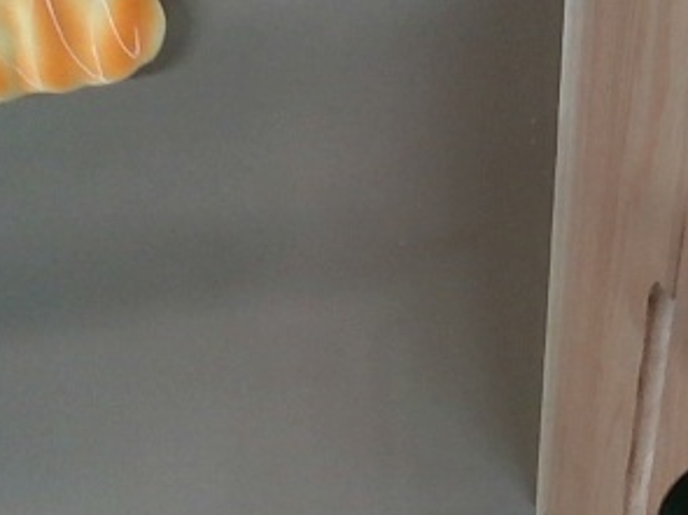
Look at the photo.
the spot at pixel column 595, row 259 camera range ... 37.3 cm
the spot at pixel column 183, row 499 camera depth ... 51.2 cm
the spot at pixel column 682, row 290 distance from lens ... 26.8 cm
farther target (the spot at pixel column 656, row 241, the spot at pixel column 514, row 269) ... the spot at pixel column 514, row 269
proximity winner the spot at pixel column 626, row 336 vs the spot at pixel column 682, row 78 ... the spot at pixel column 682, row 78
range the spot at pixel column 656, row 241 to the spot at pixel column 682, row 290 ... 3.0 cm
